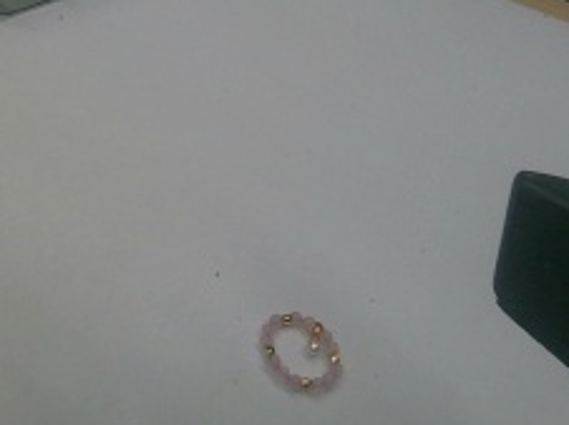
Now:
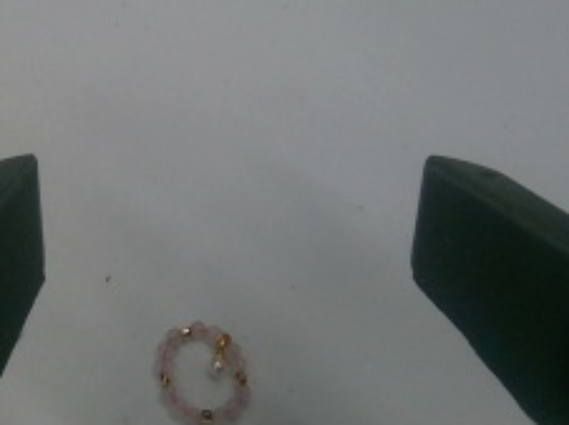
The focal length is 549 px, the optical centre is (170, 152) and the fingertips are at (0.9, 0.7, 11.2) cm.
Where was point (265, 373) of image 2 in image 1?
[352, 361]
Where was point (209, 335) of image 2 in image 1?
[305, 324]
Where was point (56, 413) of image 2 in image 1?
[173, 368]
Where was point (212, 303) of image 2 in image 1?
[306, 300]
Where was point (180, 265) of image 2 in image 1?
[277, 269]
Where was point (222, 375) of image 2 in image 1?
[318, 354]
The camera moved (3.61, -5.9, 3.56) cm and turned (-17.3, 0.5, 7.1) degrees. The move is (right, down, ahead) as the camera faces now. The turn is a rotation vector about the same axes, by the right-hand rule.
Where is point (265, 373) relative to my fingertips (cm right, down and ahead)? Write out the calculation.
Match in image 1: (352, 361)
Lens distortion: small
Without the rotation = (352, 361) rotated by (17.3, -0.5, -7.1) degrees = (349, 164)
Parallax in y = 164 - 373 = -209 px
Pixels from centre = 164 - 152 = 12 px
Depth = (focal length × move down - pixels from centre × move ahead) / parallax = (549 × (-5.9) - 12 × 3.56) / (-209) = (-3239.1 - 42.72) / (-209) = -3281.82 / (-209) = 15.7 cm
Right of the camera = (x - centre x) × depth / focal length = (265 - 170) × 15.7 / 549 = 2.7 cm
Down from the camera = (y - centre y) × depth / focal length = (373 - 152) × 15.7 / 549 = 6.3 cm
From the fingertips = (right, down, depth) - fingertips = (2.7, 6.3, 15.7) - (0.9, 0.7, 11.2) = (1.8, 5.6, 4.5) cm
If I closed now, would that point be between the fingertips? no
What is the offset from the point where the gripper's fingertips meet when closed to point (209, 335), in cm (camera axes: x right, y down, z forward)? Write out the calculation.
Match in image 1: (305, 324)
Lens distortion: small
Without the rotation = (305, 324) rotated by (17.3, -0.5, -7.1) degrees = (304, 136)
Parallax in y = 136 - 335 = -199 px
Pixels from centre = 136 - 152 = -16 px
Depth = (focal length × move down - pixels from centre × move ahead) / parallax = (549 × (-5.9) - (-16) × 3.56) / (-199) = (-3239.1 - (-56.96)) / (-199) = -3182.14 / (-199) = 16.0 cm
Right of the camera = (x - centre x) × depth / focal length = (209 - 170) × 16.0 / 549 = 1.1 cm
Down from the camera = (y - centre y) × depth / focal length = (335 - 152) × 16.0 / 549 = 5.3 cm
From the fingertips = (right, down, depth) - fingertips = (1.1, 5.3, 16.0) - (0.9, 0.7, 11.2) = (0.2, 4.6, 4.8) cm
If I closed now, would that point be between the fingertips? no
